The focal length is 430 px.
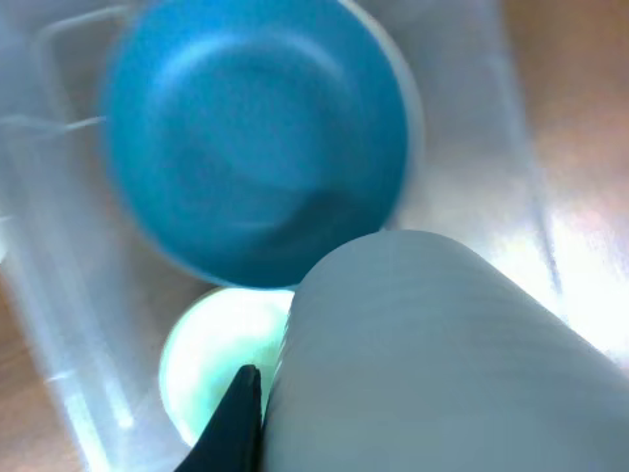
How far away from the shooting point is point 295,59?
30.9cm

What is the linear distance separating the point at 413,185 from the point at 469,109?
0.273ft

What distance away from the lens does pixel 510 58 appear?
387 mm

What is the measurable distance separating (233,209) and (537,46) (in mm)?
306

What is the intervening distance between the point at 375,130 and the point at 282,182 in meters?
0.08

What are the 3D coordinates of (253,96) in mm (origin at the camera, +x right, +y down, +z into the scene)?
(-46, -103, 312)

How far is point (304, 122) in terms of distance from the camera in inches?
12.60

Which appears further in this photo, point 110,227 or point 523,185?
point 523,185

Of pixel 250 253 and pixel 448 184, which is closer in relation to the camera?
pixel 250 253

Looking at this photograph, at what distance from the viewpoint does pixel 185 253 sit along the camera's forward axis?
27.5 centimetres

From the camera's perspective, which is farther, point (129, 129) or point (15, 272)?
point (15, 272)

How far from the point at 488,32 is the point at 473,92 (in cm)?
5.3

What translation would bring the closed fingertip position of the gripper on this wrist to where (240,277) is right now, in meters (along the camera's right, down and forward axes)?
(-0.038, -0.007, 0.177)

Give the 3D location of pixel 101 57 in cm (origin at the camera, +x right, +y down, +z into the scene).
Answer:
(-16.3, -13.7, 31.1)

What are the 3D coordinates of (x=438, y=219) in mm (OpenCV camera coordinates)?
(107, -14, 382)

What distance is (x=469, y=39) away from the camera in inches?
14.87

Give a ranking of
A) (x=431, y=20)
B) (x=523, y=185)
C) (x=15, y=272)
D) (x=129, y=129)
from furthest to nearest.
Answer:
(x=523, y=185)
(x=431, y=20)
(x=15, y=272)
(x=129, y=129)

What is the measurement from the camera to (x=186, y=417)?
288 millimetres

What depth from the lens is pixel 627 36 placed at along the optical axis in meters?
0.41

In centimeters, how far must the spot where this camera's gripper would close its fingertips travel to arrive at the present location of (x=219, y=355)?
24.3

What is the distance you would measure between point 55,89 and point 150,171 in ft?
0.35

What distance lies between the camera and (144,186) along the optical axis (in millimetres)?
281

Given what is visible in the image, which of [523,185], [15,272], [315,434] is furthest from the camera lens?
[523,185]

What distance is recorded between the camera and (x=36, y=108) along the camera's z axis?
304mm

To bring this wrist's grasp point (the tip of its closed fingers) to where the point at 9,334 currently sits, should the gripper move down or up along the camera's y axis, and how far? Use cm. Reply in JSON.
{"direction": "down", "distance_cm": 4.4}

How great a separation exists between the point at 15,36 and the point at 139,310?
0.23 meters

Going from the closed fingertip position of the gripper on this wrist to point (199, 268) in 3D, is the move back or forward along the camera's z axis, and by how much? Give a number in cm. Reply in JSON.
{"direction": "forward", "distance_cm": 17.2}
